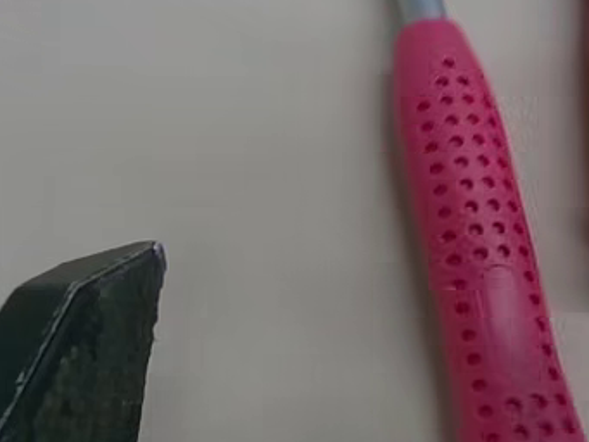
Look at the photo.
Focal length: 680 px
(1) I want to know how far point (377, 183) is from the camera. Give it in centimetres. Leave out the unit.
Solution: 14.5
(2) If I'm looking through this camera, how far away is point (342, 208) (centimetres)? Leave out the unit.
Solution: 14.3
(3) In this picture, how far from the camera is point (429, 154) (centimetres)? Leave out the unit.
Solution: 13.7
